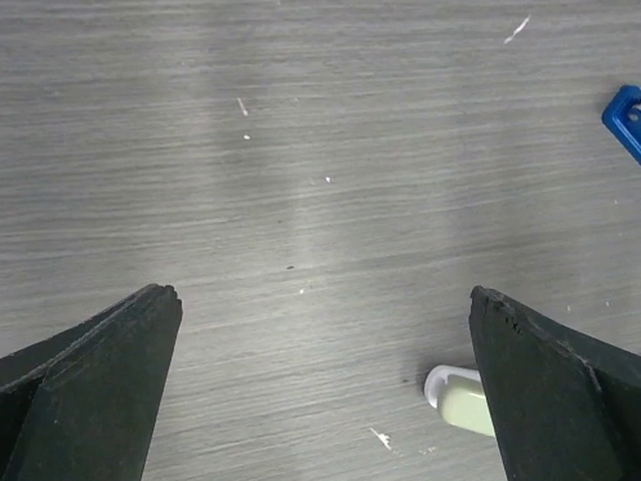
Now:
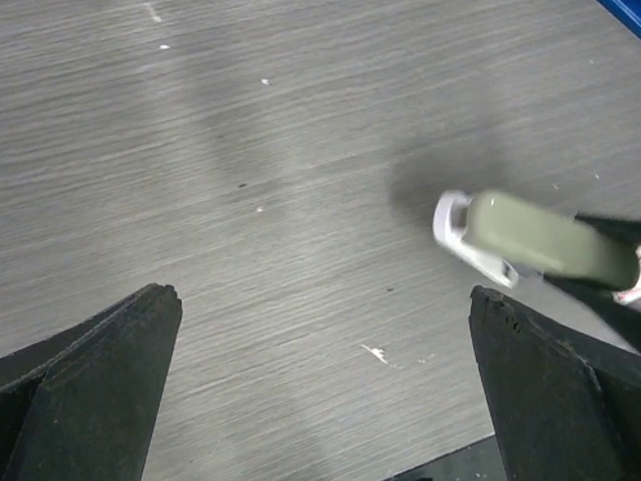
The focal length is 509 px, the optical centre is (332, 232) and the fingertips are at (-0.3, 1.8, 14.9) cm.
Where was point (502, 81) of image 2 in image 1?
[534, 208]
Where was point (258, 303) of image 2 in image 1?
[284, 376]
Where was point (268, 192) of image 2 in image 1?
[312, 277]
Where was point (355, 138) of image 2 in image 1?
[398, 240]
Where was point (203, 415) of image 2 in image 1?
[212, 474]
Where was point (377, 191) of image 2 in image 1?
[408, 290]
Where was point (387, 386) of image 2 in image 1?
[387, 471]
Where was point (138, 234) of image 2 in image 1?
[190, 296]
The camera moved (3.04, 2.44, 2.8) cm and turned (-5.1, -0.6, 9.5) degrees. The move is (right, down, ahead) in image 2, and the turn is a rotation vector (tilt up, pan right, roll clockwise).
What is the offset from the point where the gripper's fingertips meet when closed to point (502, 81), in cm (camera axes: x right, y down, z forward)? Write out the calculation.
Match in image 1: (534, 208)
Lens distortion: small
With the camera's turn undone = (534, 208) rotated by (5.1, 0.6, -9.5) degrees = (532, 128)
Parallax in y = 128 − 81 = 47 px
Pixels from centre = 128 − 232 = -104 px
Depth = (focal length × move down − pixels from centre × move ahead) / parallax = (509 × 2.44 − (-104) × 2.8) / 47 = (1241.96 − (-291.2)) / 47 = 1533.16 / 47 = 32.6 cm
Right of the camera = (x − centre x) × depth / focal length = (502 − 332) × 32.6 / 509 = 10.9 cm
Down from the camera = (y − centre y) × depth / focal length = (81 − 232) × 32.6 / 509 = -9.7 cm
Offset = (right, down, depth) − fingertips = (10.9, -9.7, 32.6) − (-0.3, 1.8, 14.9) = (11.2, -11.5, 17.7) cm
Would the fingertips close on that exact spot? no
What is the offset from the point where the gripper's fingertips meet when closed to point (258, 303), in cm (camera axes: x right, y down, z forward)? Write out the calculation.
Match in image 1: (284, 376)
Lens distortion: small
With the camera's turn undone = (284, 376) rotated by (5.1, 0.6, -9.5) degrees = (310, 334)
Parallax in x = 310 − 258 = 52 px
Pixels from centre = 310 − 332 = -22 px
Depth = (focal length × move right − pixels from centre × move ahead) / parallax = (509 × 3.04 − (-22) × 2.8) / 52 = (1547.36 − (-61.6)) / 52 = 1608.96 / 52 = 30.9 cm
Right of the camera = (x − centre x) × depth / focal length = (258 − 332) × 30.9 / 509 = -4.5 cm
Down from the camera = (y − centre y) × depth / focal length = (303 − 232) × 30.9 / 509 = 4.3 cm
Offset = (right, down, depth) − fingertips = (-4.5, 4.3, 30.9) − (-0.3, 1.8, 14.9) = (-4.2, 2.5, 16.0) cm
Would the fingertips close on that exact spot? no
